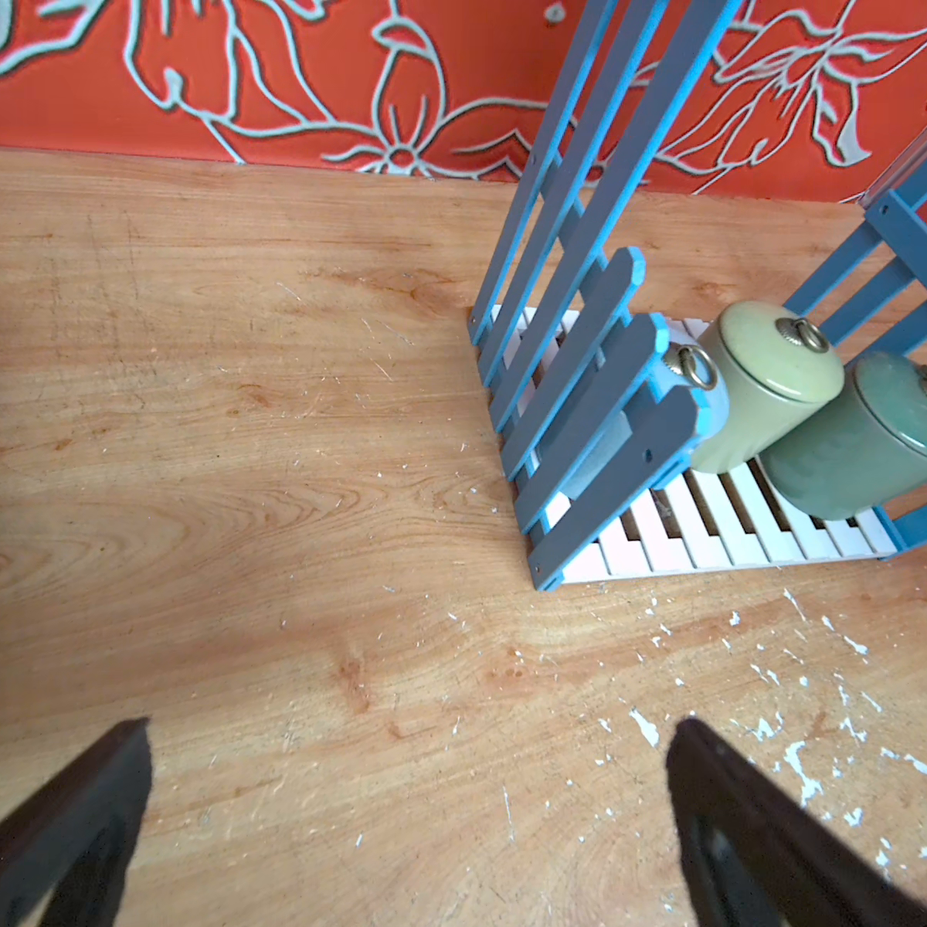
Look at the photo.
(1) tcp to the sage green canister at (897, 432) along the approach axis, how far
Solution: Approximately 21.2 centimeters
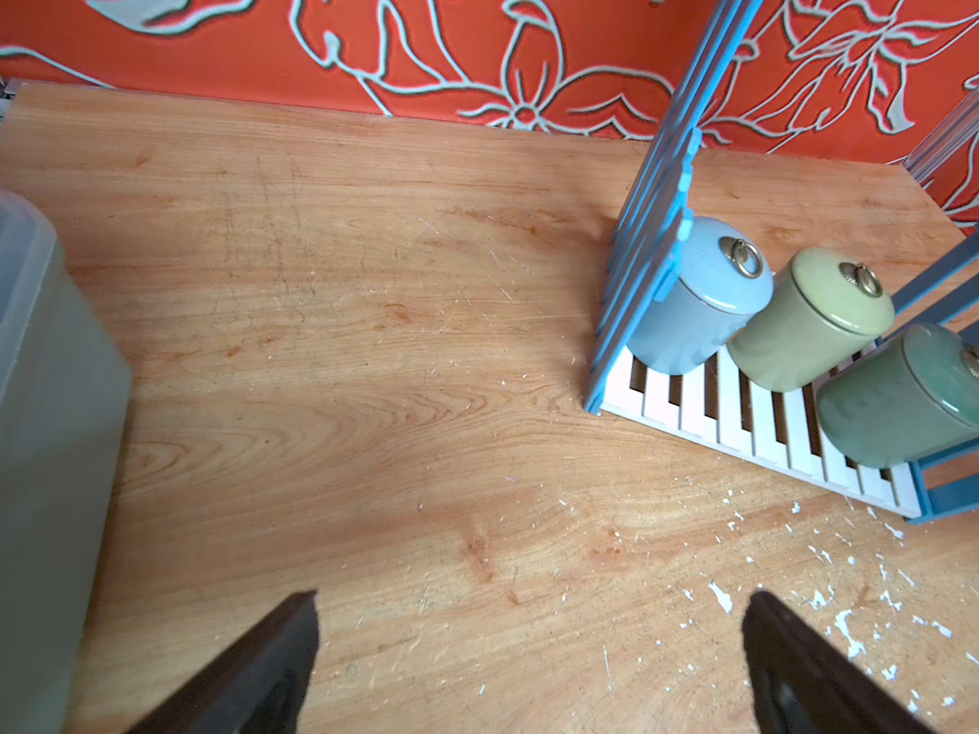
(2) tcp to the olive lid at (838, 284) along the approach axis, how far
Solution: Approximately 24.1 centimeters
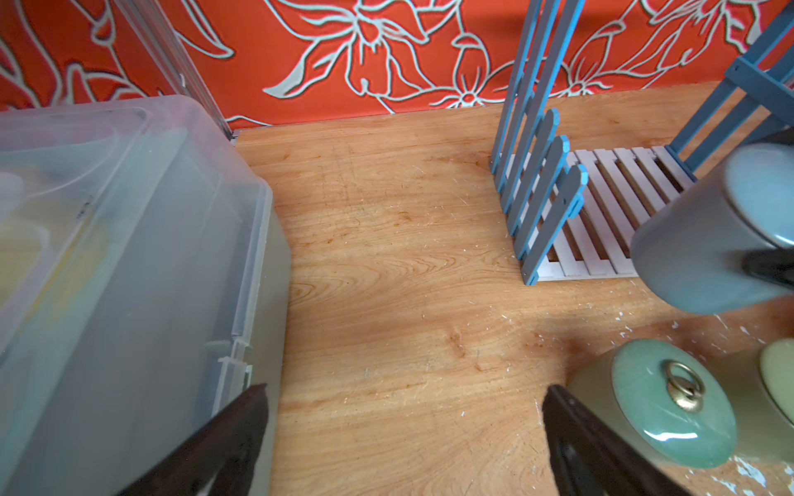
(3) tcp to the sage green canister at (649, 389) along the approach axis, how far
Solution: Approximately 7.2 centimeters
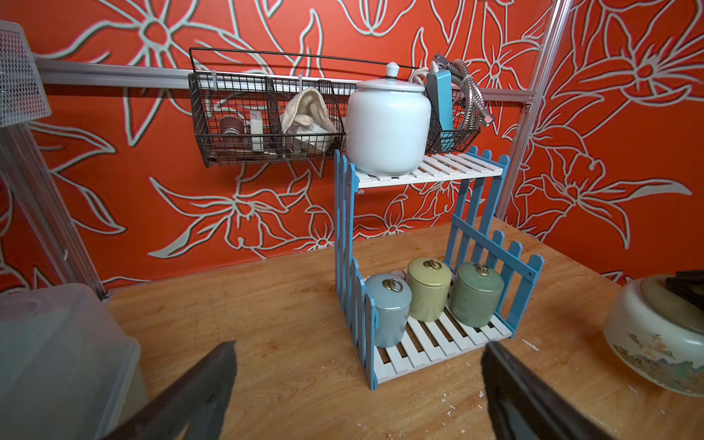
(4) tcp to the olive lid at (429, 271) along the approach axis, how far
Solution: Approximately 29.2 centimeters
